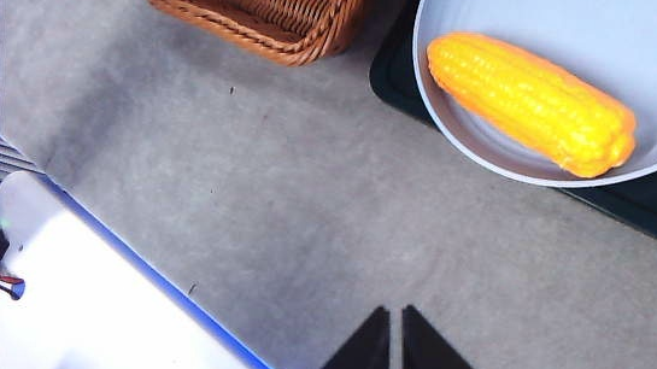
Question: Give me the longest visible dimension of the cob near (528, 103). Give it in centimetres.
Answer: That's around 13.6cm.

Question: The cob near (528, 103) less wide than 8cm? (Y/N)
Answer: Y

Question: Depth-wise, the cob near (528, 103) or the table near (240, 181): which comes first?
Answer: The nearer one is the cob.

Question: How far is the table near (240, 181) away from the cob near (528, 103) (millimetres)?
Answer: 230mm or so.

